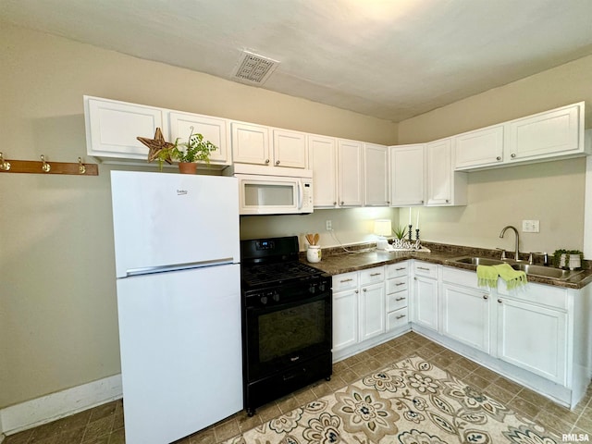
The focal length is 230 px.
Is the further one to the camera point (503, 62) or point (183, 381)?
point (503, 62)

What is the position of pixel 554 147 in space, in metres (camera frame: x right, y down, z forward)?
(2.20, -0.63, 1.99)

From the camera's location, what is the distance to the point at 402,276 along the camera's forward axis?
2760mm

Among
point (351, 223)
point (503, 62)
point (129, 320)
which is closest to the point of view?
point (129, 320)

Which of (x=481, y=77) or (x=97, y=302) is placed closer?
(x=97, y=302)

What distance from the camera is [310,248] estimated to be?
257 cm

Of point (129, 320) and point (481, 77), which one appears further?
point (481, 77)

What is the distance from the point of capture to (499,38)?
5.84ft

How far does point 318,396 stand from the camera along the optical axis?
1.92 m

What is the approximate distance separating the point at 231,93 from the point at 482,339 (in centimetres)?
343

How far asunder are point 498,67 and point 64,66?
366 cm

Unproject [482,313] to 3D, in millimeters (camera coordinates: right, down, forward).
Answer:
(1764, 862, 2205)

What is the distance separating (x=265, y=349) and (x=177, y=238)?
1.05 meters

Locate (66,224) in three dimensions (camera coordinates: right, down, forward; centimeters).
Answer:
(-177, 2, 180)

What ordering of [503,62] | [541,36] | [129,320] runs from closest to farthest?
[129,320], [541,36], [503,62]

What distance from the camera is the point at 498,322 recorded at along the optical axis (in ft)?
6.91

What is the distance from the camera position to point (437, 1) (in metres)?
1.44

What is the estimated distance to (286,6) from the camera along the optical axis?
4.85 feet

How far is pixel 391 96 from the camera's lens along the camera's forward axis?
2.76 metres

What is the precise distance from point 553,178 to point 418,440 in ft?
8.42

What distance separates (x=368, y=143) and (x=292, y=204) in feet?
4.40

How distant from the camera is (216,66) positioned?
2.12 m

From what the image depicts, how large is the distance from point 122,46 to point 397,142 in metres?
3.49
